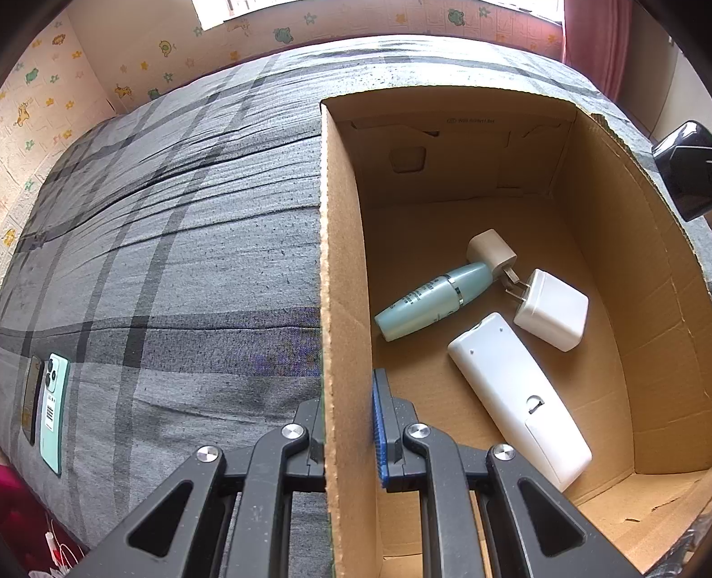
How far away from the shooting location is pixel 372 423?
0.325 feet

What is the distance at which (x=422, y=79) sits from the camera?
39.3cm

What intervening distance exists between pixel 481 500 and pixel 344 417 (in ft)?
0.166

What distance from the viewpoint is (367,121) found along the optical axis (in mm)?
176

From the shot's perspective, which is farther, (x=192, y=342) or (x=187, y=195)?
(x=187, y=195)

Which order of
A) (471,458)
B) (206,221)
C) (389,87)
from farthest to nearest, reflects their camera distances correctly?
(206,221), (389,87), (471,458)

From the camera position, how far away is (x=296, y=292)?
21.5cm

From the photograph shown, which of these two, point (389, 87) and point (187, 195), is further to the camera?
point (187, 195)

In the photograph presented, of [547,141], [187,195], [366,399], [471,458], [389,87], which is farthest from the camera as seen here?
[187,195]

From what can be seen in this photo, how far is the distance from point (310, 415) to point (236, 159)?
0.365 m

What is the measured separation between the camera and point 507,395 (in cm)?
14.2

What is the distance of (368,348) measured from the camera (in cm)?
11.5

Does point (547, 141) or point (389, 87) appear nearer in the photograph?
point (389, 87)

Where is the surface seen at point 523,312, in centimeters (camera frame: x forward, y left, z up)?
(16.1, -11.2, -1.4)

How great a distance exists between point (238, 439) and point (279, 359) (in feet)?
0.220

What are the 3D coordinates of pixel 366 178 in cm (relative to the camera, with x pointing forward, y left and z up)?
(22.0, -0.9, 9.3)

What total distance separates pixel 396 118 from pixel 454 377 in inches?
7.37

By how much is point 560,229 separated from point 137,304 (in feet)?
1.430

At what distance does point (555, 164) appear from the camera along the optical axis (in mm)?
197

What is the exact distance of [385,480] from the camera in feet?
0.213

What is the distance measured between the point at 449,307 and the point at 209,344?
0.608 ft

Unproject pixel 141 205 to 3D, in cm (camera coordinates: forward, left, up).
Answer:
(32.1, 32.8, 13.5)

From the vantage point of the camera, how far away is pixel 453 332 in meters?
0.183
